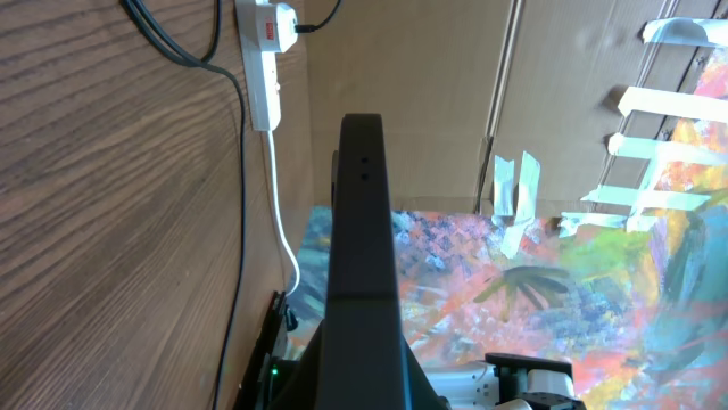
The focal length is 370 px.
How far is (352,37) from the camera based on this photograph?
788mm

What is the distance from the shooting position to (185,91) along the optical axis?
310 millimetres

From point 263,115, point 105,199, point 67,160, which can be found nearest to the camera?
point 67,160

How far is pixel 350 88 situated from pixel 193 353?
651 millimetres

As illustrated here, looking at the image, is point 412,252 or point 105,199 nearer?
point 105,199

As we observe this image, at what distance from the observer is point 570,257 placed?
3.504 feet

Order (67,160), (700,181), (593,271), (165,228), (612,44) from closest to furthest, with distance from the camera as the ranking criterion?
(67,160)
(165,228)
(612,44)
(700,181)
(593,271)

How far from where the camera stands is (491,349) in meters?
1.255

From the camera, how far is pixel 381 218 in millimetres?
89

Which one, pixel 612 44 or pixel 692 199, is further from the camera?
pixel 692 199

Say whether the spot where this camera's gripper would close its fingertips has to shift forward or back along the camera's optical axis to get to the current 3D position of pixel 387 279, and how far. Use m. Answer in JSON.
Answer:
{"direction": "back", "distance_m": 0.019}

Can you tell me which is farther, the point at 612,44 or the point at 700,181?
the point at 700,181

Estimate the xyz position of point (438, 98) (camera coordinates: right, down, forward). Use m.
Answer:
(0.168, -0.246, 0.847)

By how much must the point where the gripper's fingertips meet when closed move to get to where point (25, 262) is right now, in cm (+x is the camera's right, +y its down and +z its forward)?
(-16.1, -0.7, 7.9)

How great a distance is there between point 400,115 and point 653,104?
58.3 centimetres

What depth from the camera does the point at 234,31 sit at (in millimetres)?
404

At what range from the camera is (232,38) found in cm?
40.1

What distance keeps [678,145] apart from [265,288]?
1010mm

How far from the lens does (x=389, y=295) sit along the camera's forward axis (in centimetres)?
7.3

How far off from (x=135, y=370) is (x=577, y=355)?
139.8 centimetres

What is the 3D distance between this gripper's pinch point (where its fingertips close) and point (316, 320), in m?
1.193

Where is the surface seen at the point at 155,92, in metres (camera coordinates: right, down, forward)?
(-0.153, -0.082, 0.267)

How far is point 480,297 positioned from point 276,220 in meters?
0.795

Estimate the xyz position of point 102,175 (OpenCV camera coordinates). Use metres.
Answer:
(-0.158, -0.018, 0.220)

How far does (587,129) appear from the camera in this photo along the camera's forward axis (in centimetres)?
87.8

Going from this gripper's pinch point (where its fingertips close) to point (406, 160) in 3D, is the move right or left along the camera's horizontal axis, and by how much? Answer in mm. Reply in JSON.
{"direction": "right", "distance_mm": 104}

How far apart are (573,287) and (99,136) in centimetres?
124.1
